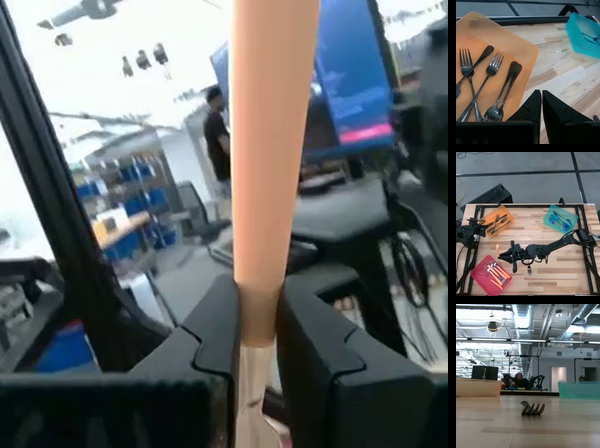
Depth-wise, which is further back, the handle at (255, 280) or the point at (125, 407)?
the handle at (255, 280)
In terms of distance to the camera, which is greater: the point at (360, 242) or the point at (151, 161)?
the point at (151, 161)
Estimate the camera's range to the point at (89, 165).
192.9 inches
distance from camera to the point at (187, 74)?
178.4 inches
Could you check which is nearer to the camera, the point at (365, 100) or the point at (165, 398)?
the point at (165, 398)
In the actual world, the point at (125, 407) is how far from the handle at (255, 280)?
2.4 inches
